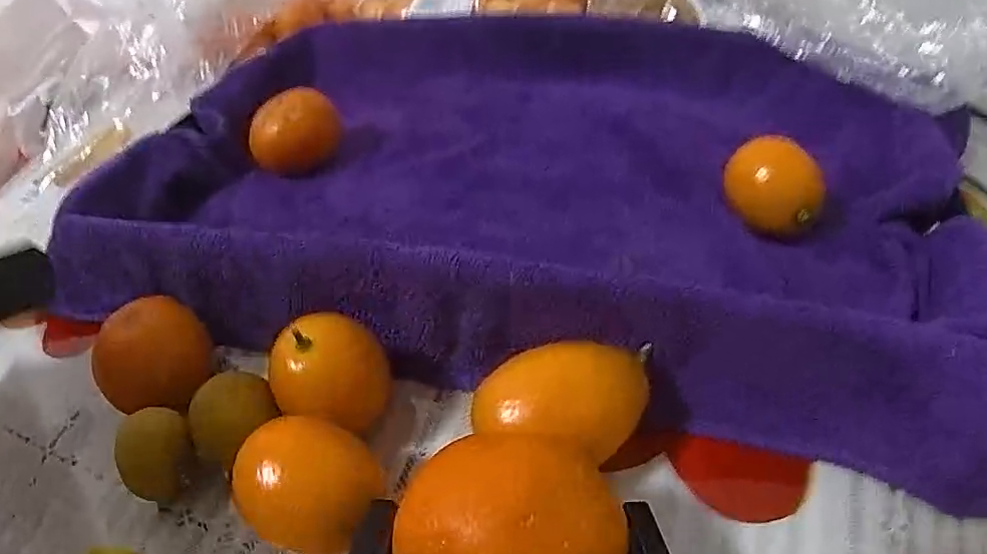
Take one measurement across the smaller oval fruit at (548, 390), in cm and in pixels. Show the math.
Real size ≈ 3.6 cm
Edges: (488, 374), (642, 415)
Size in pixels = √((642 - 488)² + (415 - 374)²) = 159 px
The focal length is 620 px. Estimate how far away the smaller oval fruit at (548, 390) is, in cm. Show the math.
Distance from the camera = focal length · real size / size in pixels = 620 · 3.6 / 159 = 14.0 cm
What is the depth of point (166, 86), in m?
0.337
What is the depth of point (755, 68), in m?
0.250
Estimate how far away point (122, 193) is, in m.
0.222
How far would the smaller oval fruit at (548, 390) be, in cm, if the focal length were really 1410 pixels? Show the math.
Distance from the camera = focal length · real size / size in pixels = 1410 · 3.6 / 159 = 31.9 cm
